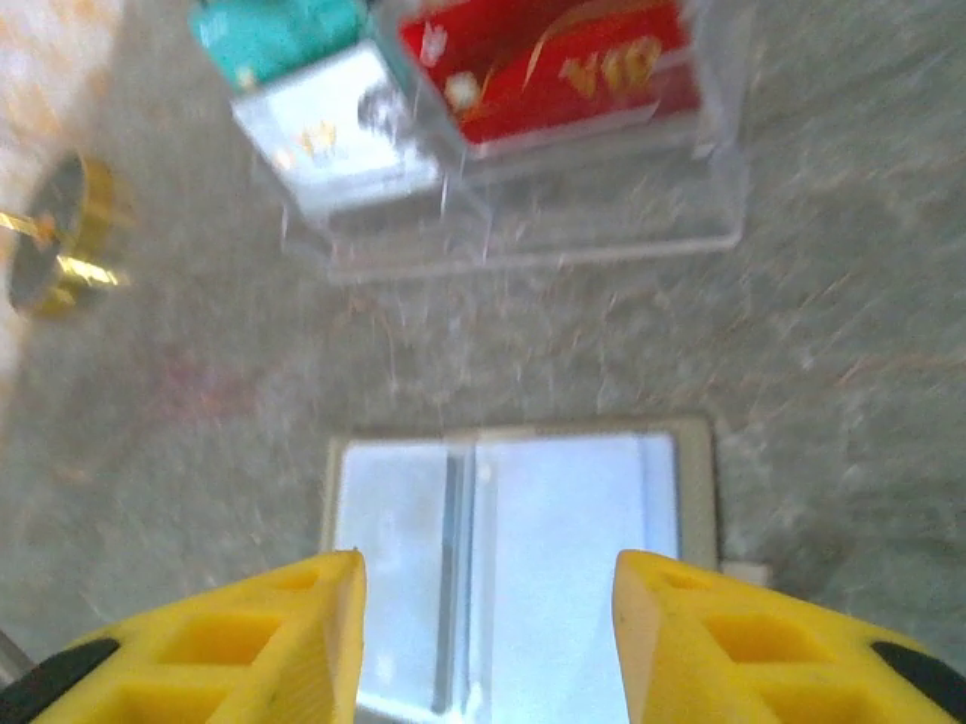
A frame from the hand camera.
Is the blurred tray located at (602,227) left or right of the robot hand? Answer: right
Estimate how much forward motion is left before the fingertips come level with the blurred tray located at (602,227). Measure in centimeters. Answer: 14.3 centimeters
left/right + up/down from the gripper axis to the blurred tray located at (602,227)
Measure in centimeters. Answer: right 4.1 centimeters and up 2.2 centimeters
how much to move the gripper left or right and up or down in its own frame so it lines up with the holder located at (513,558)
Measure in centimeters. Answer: right 0.8 centimeters and down 7.4 centimeters
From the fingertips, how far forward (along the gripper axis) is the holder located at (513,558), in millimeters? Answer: 78 millimeters
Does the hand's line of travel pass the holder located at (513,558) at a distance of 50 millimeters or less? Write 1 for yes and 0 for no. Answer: 0
